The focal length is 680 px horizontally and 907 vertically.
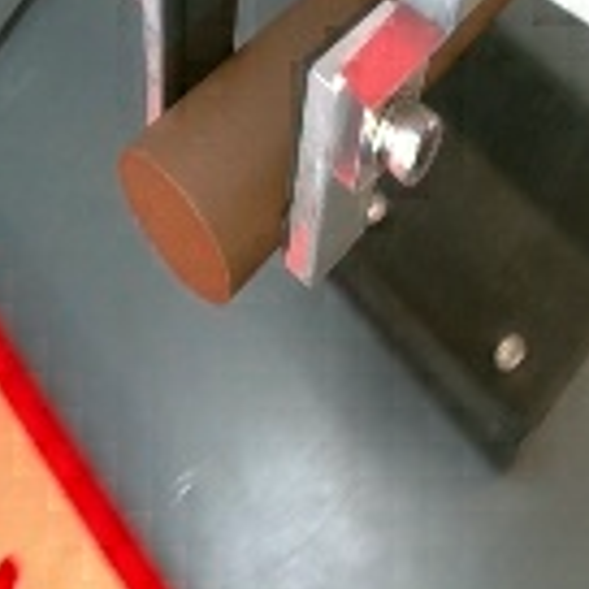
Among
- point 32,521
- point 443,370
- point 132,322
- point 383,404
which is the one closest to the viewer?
point 443,370

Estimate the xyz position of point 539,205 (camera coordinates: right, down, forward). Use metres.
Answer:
(0.105, -0.029, 0.310)

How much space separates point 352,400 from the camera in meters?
0.315

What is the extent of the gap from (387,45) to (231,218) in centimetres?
3.8

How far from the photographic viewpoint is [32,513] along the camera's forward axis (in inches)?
10.97

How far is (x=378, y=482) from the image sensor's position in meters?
0.306

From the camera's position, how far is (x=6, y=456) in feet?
0.940

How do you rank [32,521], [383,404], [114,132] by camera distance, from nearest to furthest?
[32,521] < [383,404] < [114,132]

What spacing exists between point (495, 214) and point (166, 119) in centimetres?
21.0

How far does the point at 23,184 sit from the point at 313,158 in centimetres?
30.2

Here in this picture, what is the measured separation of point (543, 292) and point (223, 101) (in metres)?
0.206

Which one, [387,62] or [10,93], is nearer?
[387,62]

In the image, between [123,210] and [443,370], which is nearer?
[443,370]

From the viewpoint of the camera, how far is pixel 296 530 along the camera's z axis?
0.308 m

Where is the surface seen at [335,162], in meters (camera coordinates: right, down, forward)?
(0.007, -0.017, 0.118)

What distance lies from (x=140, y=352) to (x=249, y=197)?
0.219 m

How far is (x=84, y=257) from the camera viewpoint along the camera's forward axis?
0.357 metres

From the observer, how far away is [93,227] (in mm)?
360

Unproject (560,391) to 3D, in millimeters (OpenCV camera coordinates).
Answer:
(109, 30, 294)

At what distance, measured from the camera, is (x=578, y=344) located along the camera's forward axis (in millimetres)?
297

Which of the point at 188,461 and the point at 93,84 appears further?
the point at 93,84

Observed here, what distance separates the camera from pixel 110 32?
0.385m
